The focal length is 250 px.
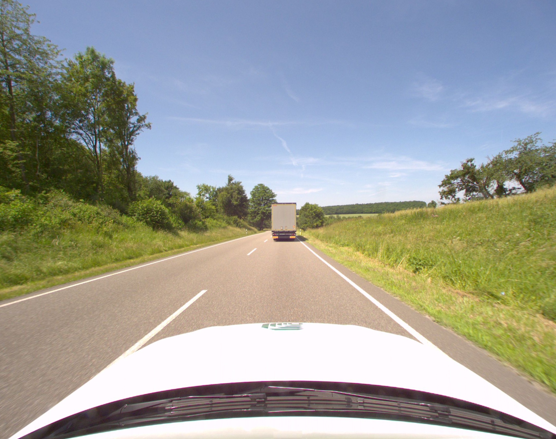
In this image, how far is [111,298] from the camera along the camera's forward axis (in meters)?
5.54

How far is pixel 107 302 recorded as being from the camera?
17.0 ft

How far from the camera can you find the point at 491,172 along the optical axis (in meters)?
32.8

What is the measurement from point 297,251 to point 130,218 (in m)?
14.4

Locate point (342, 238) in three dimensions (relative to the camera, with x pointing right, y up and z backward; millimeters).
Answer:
(5354, -1556, -20923)

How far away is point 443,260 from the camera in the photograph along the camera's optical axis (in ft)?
23.7

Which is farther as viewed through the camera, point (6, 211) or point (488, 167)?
point (488, 167)

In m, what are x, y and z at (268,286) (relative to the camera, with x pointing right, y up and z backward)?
(-0.23, -1.70, -6.46)

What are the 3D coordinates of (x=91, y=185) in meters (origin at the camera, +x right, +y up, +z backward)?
(-18.40, 3.29, -25.19)

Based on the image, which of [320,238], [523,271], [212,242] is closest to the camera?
[523,271]

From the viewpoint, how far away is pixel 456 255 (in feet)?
21.8

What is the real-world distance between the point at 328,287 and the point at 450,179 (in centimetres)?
4186

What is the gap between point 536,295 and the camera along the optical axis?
4.76 meters

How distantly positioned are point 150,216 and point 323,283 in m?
20.6

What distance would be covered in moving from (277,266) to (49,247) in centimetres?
1034

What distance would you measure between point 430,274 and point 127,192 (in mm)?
32986

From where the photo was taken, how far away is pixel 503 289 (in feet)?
17.0

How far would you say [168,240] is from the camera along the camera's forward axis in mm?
21968

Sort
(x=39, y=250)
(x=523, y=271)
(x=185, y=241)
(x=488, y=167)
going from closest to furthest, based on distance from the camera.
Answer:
(x=523, y=271)
(x=39, y=250)
(x=185, y=241)
(x=488, y=167)

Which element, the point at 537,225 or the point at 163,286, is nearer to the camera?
the point at 163,286

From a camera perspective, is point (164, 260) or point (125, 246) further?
point (125, 246)

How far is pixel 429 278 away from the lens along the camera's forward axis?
23.5 feet

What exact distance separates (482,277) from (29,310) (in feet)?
31.0
